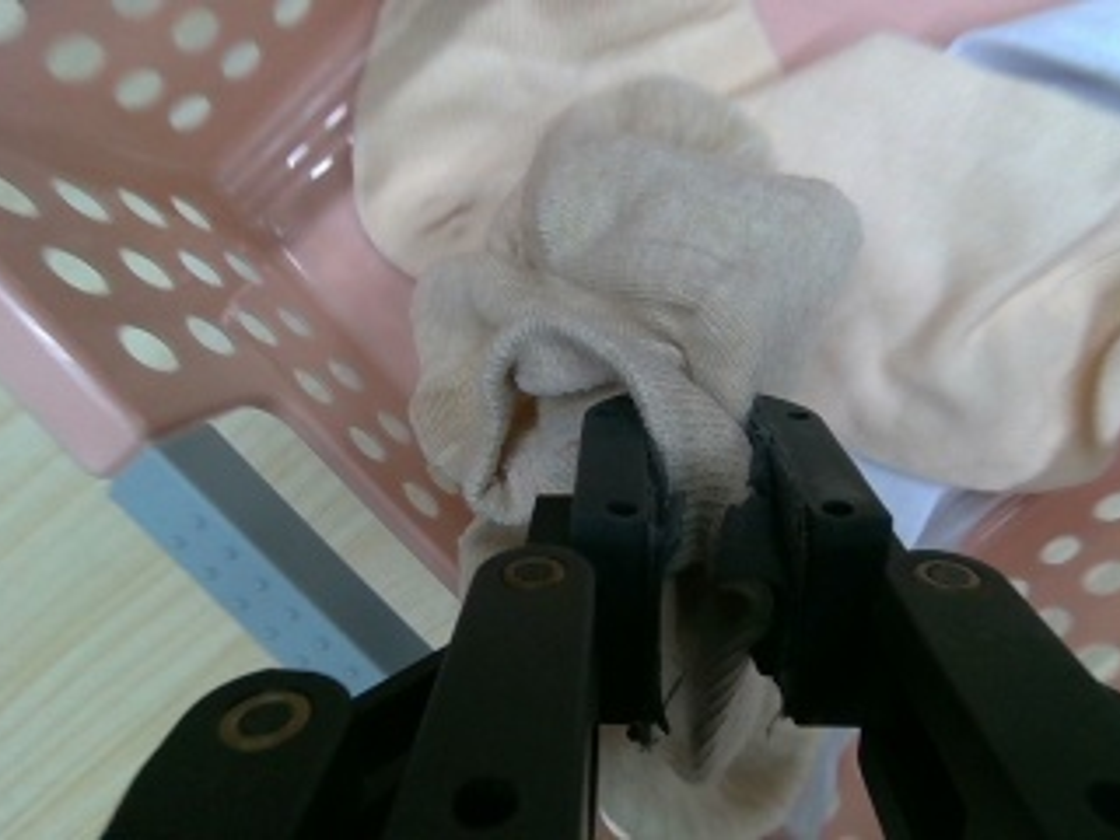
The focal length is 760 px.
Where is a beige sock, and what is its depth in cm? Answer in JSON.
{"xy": [1041, 218], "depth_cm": 15.1}
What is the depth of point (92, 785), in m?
0.21
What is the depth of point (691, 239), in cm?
10.2
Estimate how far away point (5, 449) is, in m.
0.19
